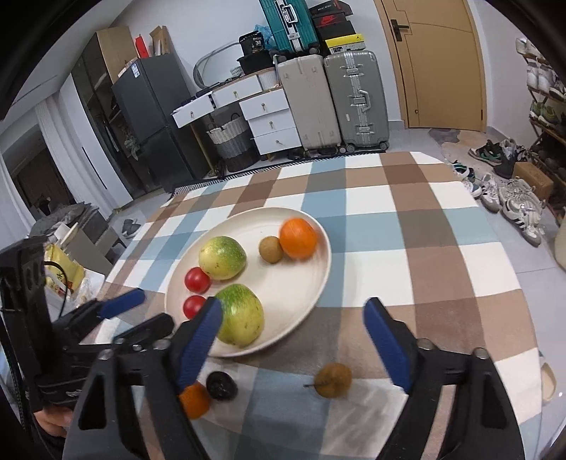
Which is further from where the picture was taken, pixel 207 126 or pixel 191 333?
pixel 207 126

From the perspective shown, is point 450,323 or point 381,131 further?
point 381,131

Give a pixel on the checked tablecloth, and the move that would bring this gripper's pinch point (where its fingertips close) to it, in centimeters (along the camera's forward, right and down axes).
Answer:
(407,262), offset (6.6, 11.2, -1.9)

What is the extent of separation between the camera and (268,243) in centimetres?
22.8

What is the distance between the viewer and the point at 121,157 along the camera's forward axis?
1.84m

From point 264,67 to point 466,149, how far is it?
1.58m

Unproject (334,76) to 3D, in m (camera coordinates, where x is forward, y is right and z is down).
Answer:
(1.052, 0.260, -1.064)

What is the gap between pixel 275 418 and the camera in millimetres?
129

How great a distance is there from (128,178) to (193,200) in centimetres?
259.8

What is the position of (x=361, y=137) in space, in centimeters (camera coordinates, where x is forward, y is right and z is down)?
(131.7, 46.4, -74.0)

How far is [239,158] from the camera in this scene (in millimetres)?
1676

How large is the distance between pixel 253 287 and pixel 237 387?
0.11 meters

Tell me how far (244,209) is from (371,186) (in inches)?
8.13

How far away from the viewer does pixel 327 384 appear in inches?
4.78

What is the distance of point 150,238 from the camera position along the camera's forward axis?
40.5cm

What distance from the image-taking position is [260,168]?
1663 mm

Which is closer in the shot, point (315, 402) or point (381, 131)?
point (315, 402)

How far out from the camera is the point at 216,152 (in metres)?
1.86
